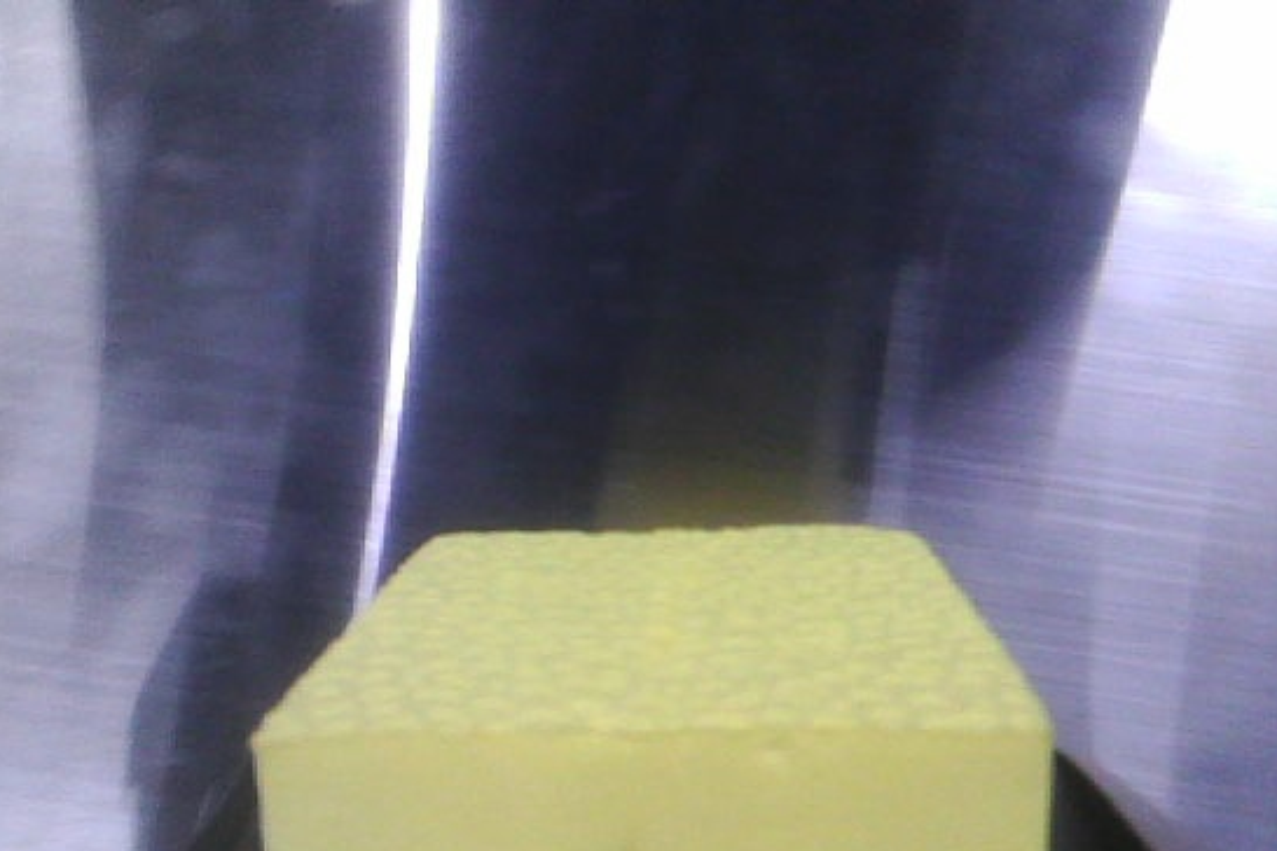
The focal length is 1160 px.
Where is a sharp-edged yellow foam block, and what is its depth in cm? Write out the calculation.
Location: (656, 828)
Edge pixels: (265, 824), (1044, 824)
Size in pixels = 1044 - 265 = 779 px
Actual size ≈ 5.2 cm
Distance = focal length * actual size / size in pixels = 1160 * 5.2 / 779 = 7.7 cm
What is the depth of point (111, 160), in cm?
20.1
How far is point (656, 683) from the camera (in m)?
0.081
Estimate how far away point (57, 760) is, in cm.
20.5
